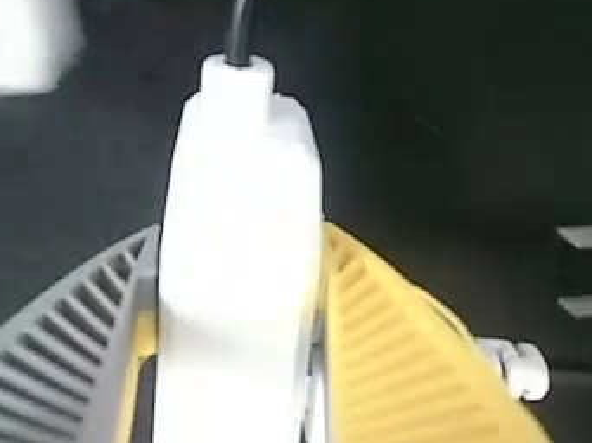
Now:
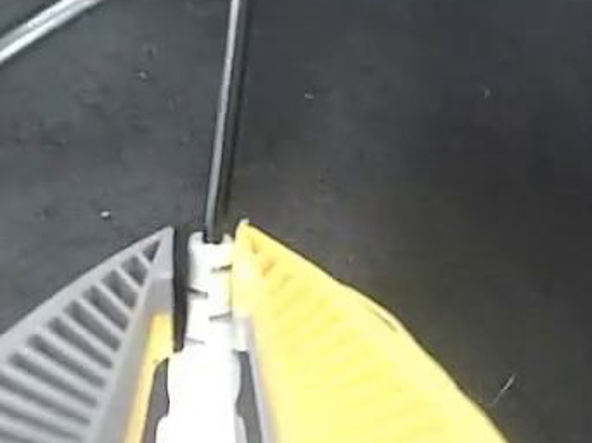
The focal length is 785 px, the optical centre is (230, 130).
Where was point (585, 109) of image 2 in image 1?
out of view
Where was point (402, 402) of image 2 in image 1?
on the gripper
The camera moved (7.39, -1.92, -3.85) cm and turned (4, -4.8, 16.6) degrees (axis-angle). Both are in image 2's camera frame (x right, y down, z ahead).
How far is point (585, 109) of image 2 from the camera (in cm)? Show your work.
Match in image 1: out of view, so can't triangulate
Depth: about 16.0 cm
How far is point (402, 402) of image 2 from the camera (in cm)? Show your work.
Match in image 1: it moves with the camera, so can't triangulate
Depth: about 9.2 cm
